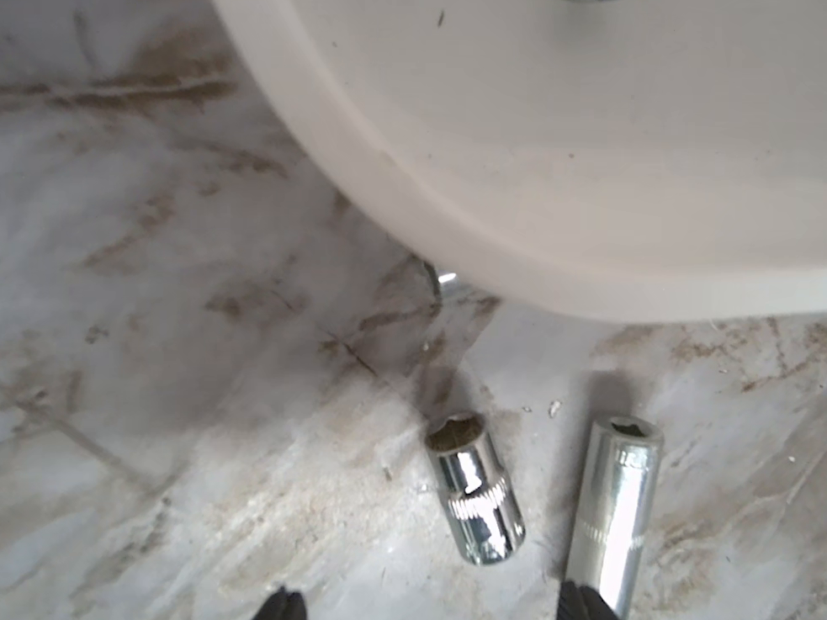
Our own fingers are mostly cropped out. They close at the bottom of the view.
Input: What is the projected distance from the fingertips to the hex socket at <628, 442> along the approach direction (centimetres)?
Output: ~3.9 cm
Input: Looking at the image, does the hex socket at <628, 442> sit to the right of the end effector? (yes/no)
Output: yes
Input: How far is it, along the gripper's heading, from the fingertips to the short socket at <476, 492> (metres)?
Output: ~0.029 m
